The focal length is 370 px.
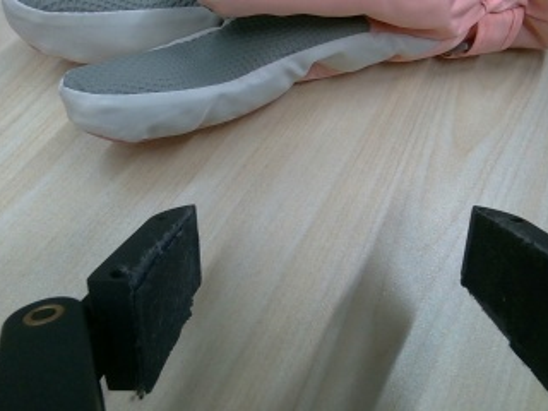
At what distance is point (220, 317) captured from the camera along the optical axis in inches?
4.37

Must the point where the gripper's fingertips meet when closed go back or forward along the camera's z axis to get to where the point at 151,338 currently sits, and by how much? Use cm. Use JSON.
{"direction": "back", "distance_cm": 4.3}

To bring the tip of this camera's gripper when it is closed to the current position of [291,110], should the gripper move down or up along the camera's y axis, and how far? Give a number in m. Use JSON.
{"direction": "up", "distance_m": 0.043}

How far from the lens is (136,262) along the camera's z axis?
0.07 meters

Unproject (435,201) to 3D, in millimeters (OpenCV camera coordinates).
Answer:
(59, -2, 131)

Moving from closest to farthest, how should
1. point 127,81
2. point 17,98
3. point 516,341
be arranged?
point 516,341
point 127,81
point 17,98

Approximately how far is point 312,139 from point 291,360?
75 millimetres

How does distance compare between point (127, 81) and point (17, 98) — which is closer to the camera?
point (127, 81)

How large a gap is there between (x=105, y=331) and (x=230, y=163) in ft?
0.25

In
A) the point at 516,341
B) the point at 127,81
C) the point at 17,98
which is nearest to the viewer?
the point at 516,341

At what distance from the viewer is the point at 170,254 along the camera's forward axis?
0.252 ft

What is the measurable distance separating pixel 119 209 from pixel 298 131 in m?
0.07

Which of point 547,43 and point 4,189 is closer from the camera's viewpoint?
point 4,189

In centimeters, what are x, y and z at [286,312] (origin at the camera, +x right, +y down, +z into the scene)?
(0.4, 3.3, 11.3)

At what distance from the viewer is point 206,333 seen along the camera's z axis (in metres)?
0.11

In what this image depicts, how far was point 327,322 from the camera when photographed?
0.11 meters

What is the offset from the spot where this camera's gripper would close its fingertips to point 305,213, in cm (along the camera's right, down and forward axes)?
(-0.7, -0.5, 1.3)

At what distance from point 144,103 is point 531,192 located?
141 millimetres

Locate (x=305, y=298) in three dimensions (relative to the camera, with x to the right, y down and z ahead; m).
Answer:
(0.010, 0.029, 0.115)

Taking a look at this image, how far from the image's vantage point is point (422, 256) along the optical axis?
12.3 cm

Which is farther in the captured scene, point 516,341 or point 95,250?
point 95,250

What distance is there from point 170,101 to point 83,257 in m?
0.05

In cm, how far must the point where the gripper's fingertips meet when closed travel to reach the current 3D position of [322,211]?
1.5

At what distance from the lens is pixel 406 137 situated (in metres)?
0.14

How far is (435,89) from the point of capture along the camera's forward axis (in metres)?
0.15

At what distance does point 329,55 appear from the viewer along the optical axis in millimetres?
125

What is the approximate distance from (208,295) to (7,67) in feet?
0.35
